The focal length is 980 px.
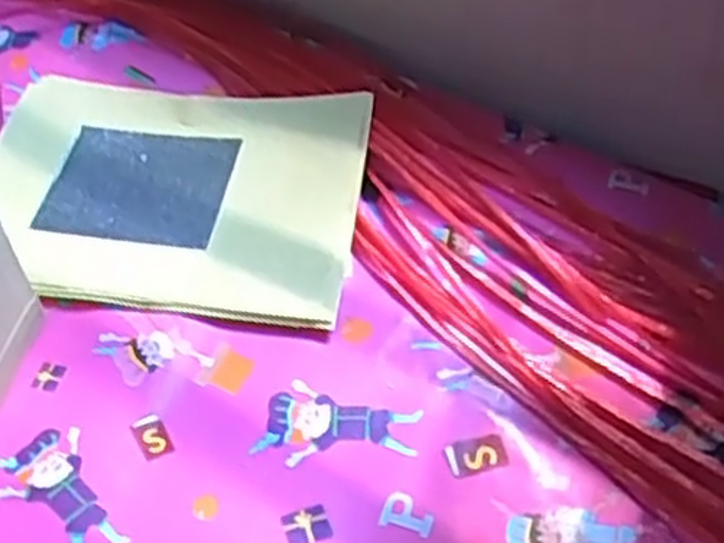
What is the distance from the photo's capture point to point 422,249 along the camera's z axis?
555mm

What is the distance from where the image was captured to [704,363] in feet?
1.653

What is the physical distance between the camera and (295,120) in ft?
1.971

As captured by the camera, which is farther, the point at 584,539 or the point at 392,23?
the point at 392,23

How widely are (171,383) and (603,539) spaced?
0.222 metres

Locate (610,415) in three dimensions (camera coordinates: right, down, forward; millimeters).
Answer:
(121, 70, 483)

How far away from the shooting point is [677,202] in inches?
22.77

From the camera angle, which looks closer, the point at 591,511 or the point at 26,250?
the point at 591,511

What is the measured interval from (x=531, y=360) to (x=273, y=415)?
0.441 feet

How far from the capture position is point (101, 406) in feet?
1.607

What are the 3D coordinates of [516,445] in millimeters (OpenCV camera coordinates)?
(74, 84, 477)

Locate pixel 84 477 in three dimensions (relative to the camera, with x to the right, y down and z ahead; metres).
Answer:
(-0.132, 0.098, 0.465)

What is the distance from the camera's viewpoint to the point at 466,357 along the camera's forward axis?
511 mm

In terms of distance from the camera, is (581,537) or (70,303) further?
(70,303)

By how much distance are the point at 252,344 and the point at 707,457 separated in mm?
230

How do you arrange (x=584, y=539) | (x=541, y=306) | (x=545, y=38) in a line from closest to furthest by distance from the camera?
(x=584, y=539), (x=541, y=306), (x=545, y=38)

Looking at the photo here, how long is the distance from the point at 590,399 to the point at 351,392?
0.118 m

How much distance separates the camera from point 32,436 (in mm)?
482

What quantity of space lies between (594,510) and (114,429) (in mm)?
232

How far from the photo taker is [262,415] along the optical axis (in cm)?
49.2

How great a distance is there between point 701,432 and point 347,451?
168 millimetres

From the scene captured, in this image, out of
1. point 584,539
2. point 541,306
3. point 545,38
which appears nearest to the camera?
point 584,539

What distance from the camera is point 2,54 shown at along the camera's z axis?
0.670 metres
